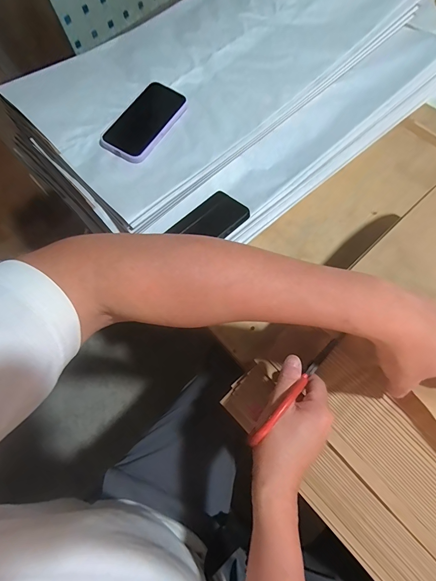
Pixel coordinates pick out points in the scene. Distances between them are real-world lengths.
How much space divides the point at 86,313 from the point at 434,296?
37.7cm

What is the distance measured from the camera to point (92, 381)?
3.742 ft

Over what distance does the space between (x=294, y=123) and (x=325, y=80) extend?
0.305 ft

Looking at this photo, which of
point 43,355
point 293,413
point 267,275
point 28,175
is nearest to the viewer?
point 43,355

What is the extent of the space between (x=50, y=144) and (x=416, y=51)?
66.6cm

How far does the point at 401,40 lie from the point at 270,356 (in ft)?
2.115

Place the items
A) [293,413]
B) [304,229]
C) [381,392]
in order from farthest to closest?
[304,229]
[381,392]
[293,413]

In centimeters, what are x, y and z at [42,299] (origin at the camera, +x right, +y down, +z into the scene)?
(-10.8, 0.6, 19.6)

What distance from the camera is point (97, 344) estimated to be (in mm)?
1201

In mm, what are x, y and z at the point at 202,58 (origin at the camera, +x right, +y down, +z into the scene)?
(-27, -413, 565)

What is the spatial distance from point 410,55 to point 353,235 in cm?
35.7

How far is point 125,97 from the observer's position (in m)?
0.523

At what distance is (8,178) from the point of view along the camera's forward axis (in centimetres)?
127.6

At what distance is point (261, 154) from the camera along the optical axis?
53.7 cm

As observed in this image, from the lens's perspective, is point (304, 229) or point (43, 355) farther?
point (304, 229)

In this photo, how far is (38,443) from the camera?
1.050m

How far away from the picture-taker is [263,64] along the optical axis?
0.554 metres

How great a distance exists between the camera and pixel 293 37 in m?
0.574

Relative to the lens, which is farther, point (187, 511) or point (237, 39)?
point (237, 39)

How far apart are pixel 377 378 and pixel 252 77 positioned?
517 millimetres

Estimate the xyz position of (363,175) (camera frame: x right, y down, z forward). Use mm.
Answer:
(277, -218, 599)

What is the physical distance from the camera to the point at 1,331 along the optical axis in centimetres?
17.9

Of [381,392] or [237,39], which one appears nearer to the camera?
[381,392]
